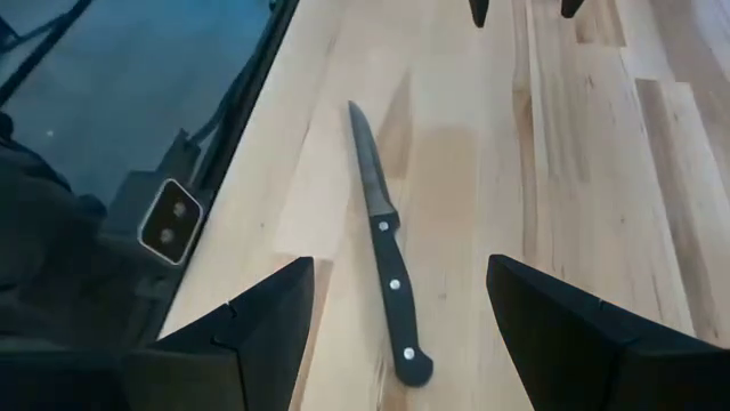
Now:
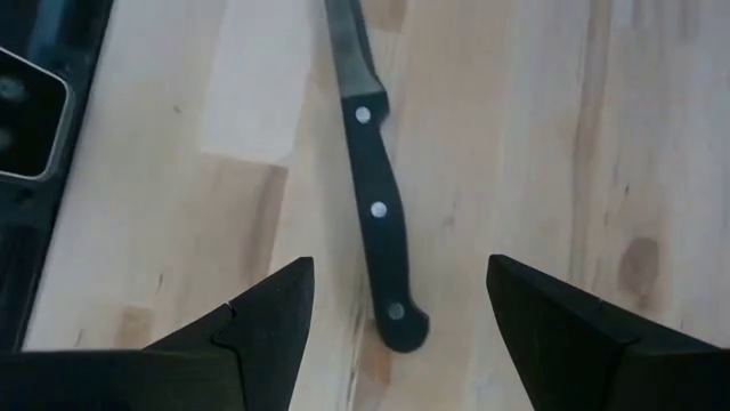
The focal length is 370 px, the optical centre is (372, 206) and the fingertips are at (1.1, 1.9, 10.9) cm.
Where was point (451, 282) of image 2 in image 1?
[447, 338]
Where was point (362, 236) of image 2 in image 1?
[383, 304]
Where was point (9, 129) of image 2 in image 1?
[173, 231]
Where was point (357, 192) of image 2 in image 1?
[380, 275]
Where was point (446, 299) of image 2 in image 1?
[444, 350]
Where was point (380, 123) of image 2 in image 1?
[394, 231]
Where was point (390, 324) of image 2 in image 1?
[404, 364]
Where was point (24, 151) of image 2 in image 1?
[175, 245]
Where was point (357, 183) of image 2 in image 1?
[380, 269]
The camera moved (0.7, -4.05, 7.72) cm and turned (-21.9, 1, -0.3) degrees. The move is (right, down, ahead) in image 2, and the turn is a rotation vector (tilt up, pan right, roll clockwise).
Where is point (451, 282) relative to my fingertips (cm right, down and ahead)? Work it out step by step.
In image 1: (447, 338)
Lens distortion: small
Corrected for the turn = (447, 338) rotated by (21.9, -1, 0.3) degrees = (436, 192)
Disparity in y = 192 − 282 = -90 px
Pixels from centre = 192 − 206 = -14 px
Depth = (focal length × move down − pixels from centre × move ahead) ÷ disparity = (370 × (-4.05) − (-14) × 7.72) ÷ (-90) = (-1498.5 − (-108.08)) ÷ (-90) = -1390.42 ÷ (-90) = 15.4 cm
Right of the camera = (x − centre x) × depth ÷ focal length = (451 − 372) × 15.4 ÷ 370 = 3.3 cm
Down from the camera = (y − centre y) × depth ÷ focal length = (282 − 206) × 15.4 ÷ 370 = 3.2 cm
Offset = (right, down, depth) − fingertips = (3.3, 3.2, 15.4) − (1.1, 1.9, 10.9) = (2.2, 1.3, 4.5) cm
Between the fingers? no
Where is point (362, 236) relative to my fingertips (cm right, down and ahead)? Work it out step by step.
In image 1: (383, 304)
Lens distortion: small
Corrected for the turn = (383, 304) rotated by (21.9, -1, 0.3) degrees = (376, 160)
Disparity in y = 160 − 236 = -76 px
Pixels from centre = 160 − 206 = -46 px
Depth = (focal length × move down − pixels from centre × move ahead) ÷ disparity = (370 × (-4.05) − (-46) × 7.72) ÷ (-76) = (-1498.5 − (-355.12)) ÷ (-76) = -1143.38 ÷ (-76) = 15.0 cm
Right of the camera = (x − centre x) × depth ÷ focal length = (362 − 372) × 15.0 ÷ 370 = -0.4 cm
Down from the camera = (y − centre y) × depth ÷ focal length = (236 − 206) × 15.0 ÷ 370 = 1.2 cm
Offset = (right, down, depth) − fingertips = (-0.4, 1.2, 15.0) − (1.1, 1.9, 10.9) = (-1.5, -0.7, 4.1) cm
Between the fingers? no
